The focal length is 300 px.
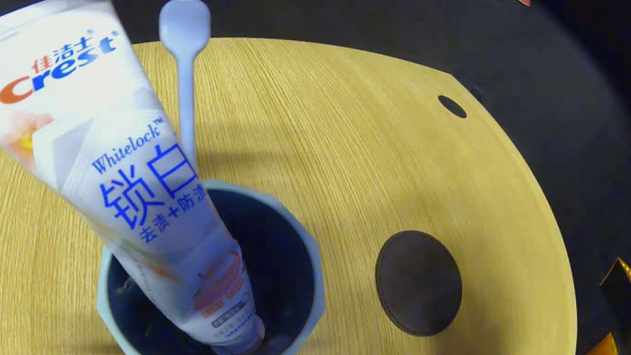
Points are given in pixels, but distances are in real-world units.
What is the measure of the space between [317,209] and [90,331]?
19.0 cm

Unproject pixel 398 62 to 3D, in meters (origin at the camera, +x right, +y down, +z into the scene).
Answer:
(0.177, -0.251, 0.524)

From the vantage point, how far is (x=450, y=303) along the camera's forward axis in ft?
0.73

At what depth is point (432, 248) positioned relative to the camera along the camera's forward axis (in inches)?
9.94

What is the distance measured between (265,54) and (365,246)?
1.030ft

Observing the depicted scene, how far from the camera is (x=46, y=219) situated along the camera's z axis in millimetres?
146

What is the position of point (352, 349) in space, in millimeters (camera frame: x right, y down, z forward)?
(35, 125, 170)

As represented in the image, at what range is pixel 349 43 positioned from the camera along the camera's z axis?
480mm

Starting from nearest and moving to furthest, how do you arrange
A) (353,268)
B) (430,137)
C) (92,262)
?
1. (92,262)
2. (353,268)
3. (430,137)

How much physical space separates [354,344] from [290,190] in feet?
0.46

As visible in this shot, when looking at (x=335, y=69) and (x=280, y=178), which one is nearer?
(x=280, y=178)

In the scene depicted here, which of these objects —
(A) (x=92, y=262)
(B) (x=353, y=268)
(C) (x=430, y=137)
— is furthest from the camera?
(C) (x=430, y=137)

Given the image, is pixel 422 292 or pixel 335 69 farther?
pixel 335 69

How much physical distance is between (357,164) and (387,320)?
6.29 inches

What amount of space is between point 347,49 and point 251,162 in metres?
0.36

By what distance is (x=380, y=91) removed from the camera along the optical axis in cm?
41.2

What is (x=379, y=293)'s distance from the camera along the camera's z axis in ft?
0.67

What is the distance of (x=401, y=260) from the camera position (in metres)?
0.23

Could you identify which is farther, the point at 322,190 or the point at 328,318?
the point at 322,190

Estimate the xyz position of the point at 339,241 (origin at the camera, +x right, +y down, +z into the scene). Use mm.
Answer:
(20, 53, 222)

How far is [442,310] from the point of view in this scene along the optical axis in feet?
0.70

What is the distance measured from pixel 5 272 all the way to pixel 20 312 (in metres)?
0.04

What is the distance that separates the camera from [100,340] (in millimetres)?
113
